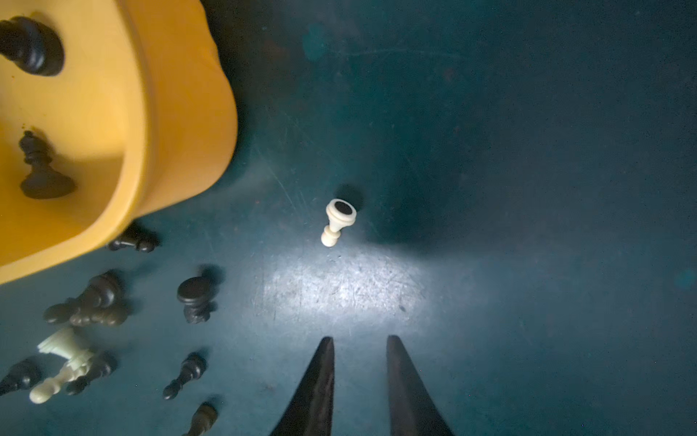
The depth of the spot at (265,157) is 0.14 m.
A string stretched from the spot at (245,27) to the spot at (442,324) would measure 0.19 m.
In camera coordinates, the spot at (641,408) has a depth of 0.14 m.
